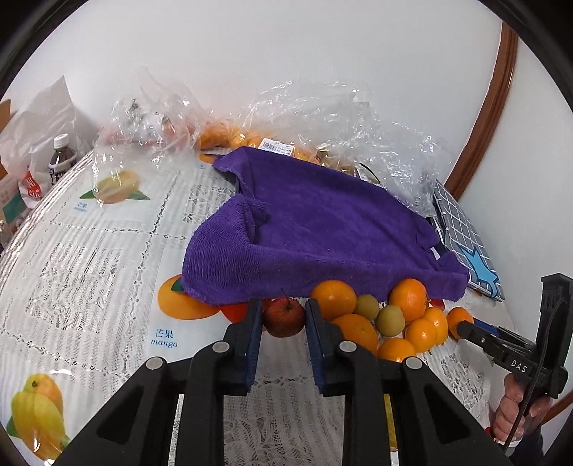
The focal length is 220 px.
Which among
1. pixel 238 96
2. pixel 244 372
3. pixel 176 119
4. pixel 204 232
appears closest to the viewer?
pixel 244 372

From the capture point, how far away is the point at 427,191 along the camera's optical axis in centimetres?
38.0

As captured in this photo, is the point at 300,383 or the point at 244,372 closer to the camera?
the point at 244,372

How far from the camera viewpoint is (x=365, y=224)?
30.3 cm

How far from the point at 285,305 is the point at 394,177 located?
396 millimetres

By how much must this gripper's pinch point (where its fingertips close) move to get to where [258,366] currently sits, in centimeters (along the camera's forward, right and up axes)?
(-0.8, -1.5, -3.8)

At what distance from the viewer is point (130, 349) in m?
0.10

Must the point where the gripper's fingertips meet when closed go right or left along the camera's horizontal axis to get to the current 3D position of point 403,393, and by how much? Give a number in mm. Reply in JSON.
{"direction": "right", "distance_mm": 42}

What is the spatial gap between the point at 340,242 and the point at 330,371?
0.19 m

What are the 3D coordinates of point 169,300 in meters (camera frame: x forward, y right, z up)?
(0.133, -0.077, -0.035)

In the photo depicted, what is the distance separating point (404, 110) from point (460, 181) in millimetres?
351

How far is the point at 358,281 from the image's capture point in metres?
0.18

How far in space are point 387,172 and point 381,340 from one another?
34.3 cm

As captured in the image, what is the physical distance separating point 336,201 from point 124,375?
328mm

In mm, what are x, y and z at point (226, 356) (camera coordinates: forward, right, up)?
(73, -21, -40)

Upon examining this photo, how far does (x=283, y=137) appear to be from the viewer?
14.53 inches

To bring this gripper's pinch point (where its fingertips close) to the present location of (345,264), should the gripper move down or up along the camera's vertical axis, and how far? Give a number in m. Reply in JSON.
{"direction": "up", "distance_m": 0.023}

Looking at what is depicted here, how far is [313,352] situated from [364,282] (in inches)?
4.25

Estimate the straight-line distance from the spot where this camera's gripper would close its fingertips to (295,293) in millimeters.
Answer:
41

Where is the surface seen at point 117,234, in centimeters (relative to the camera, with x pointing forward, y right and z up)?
(15.3, -14.5, 1.3)

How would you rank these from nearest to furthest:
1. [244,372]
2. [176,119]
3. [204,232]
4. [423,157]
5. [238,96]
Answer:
[244,372] → [204,232] → [176,119] → [423,157] → [238,96]

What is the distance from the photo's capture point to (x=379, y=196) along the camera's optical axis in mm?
361

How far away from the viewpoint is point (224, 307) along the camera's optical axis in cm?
14.5

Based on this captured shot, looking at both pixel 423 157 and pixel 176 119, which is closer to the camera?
pixel 176 119

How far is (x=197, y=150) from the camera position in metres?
0.31

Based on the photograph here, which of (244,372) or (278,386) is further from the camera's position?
(278,386)

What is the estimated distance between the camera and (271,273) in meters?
0.15
